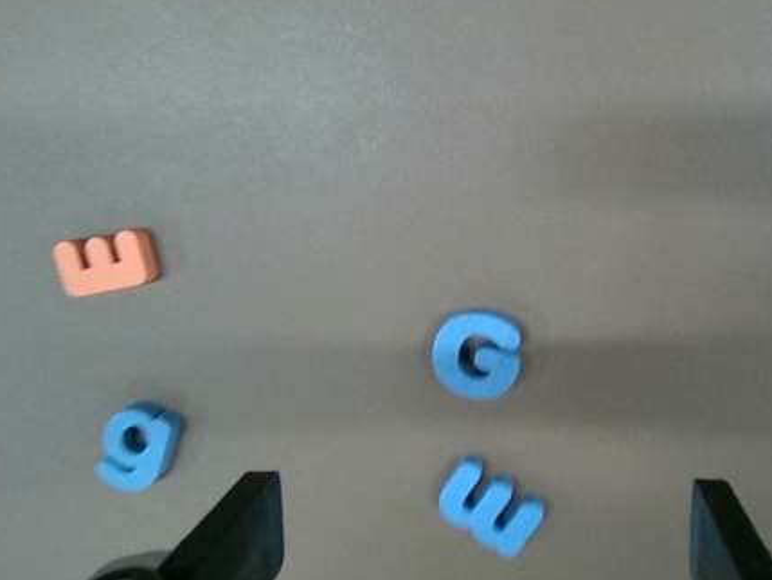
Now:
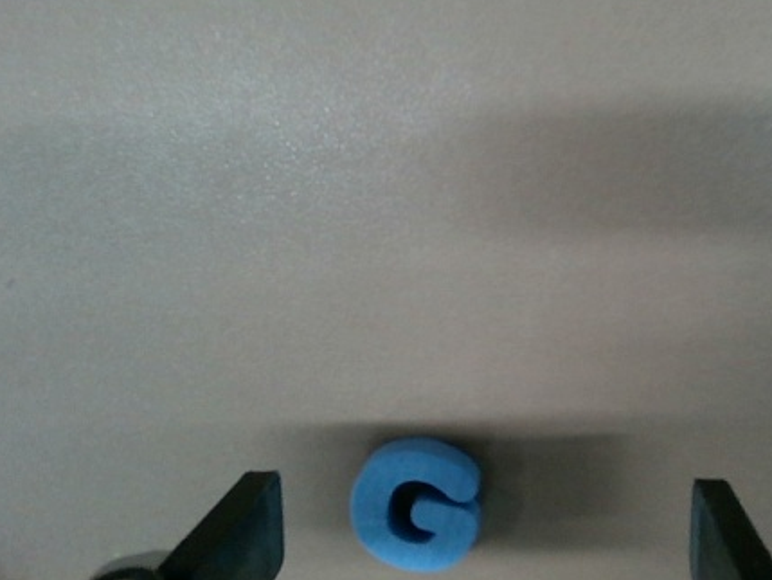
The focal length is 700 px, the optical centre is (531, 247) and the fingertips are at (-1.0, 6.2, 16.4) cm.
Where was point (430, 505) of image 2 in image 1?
[489, 353]
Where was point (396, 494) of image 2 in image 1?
[464, 344]
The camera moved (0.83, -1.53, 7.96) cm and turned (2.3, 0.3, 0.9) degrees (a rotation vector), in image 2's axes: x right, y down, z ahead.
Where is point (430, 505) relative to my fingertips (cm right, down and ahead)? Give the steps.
In image 1: (489, 353)
Lens distortion: small
Corrected for the turn = (489, 353) rotated by (-2.3, -0.3, -0.9) degrees = (487, 383)
Parallax in y = 383 − 505 = -122 px
Pixels from centre = 383 − 247 = 136 px
Depth = (focal length × move down − pixels from centre × move ahead) / parallax = (700 × (-1.53) − 136 × 7.96) / (-122) = (-1071 − 1082.56) / (-122) = -2153.56 / (-122) = 17.7 cm
Right of the camera = (x − centre x) × depth / focal length = (430 − 531) × 17.7 / 700 = -2.6 cm
Down from the camera = (y − centre y) × depth / focal length = (505 − 247) × 17.7 / 700 = 6.5 cm
From the fingertips = (right, down, depth) − fingertips = (-2.6, 6.5, 17.7) − (-1.0, 6.2, 16.4) = (-1.6, 0.3, 1.3) cm
Between the fingers? maybe
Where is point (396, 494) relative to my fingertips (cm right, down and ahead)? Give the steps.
In image 1: (464, 344)
Lens distortion: small
Corrected for the turn = (464, 344) rotated by (-2.3, -0.3, -0.9) degrees = (462, 374)
Parallax in y = 374 − 494 = -120 px
Pixels from centre = 374 − 247 = 127 px
Depth = (focal length × move down − pixels from centre × move ahead) / parallax = (700 × (-1.53) − 127 × 7.96) / (-120) = (-1071 − 1010.92) / (-120) = -2081.92 / (-120) = 17.3 cm
Right of the camera = (x − centre x) × depth / focal length = (396 − 531) × 17.3 / 700 = -3.3 cm
Down from the camera = (y − centre y) × depth / focal length = (494 − 247) × 17.3 / 700 = 6.1 cm
From the fingertips = (right, down, depth) − fingertips = (-3.3, 6.1, 17.3) − (-1.0, 6.2, 16.4) = (-2.3, -0.1, 0.9) cm
Between the fingers? maybe
